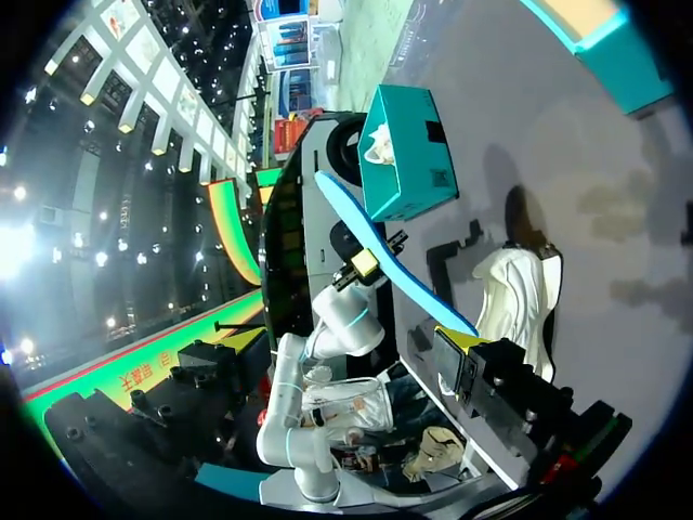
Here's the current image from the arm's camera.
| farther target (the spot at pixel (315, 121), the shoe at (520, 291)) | the spot at pixel (315, 121) |
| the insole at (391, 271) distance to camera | 24cm |
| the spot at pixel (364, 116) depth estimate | 285cm |
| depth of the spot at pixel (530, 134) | 23cm |
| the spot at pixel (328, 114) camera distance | 283cm |
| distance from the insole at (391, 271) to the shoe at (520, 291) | 16cm |
